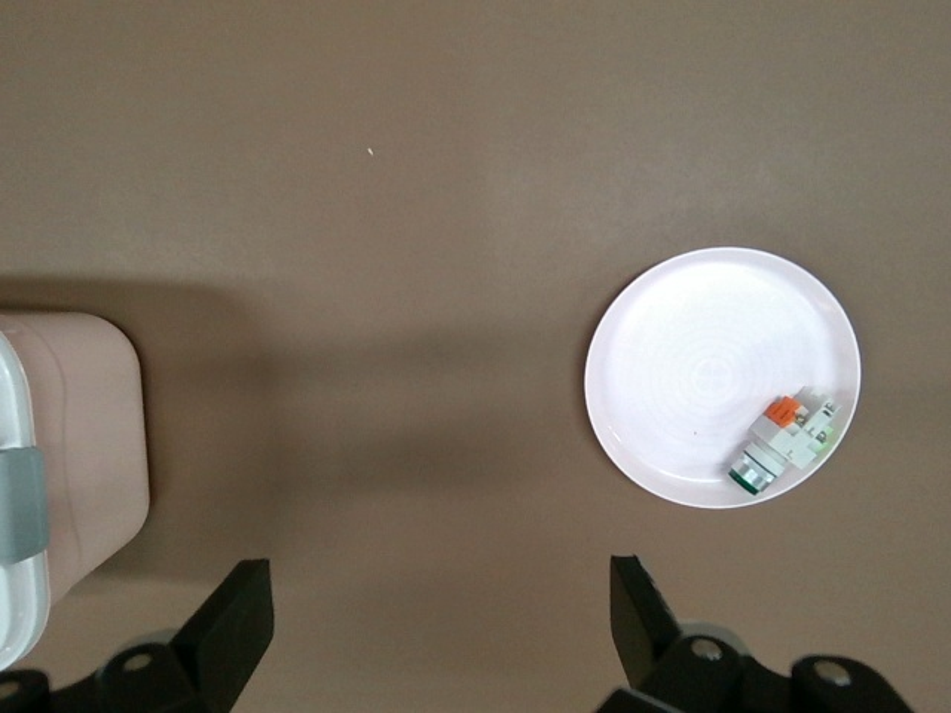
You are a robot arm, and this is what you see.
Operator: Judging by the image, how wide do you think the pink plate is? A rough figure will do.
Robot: For the pink plate, the width is 19 cm.
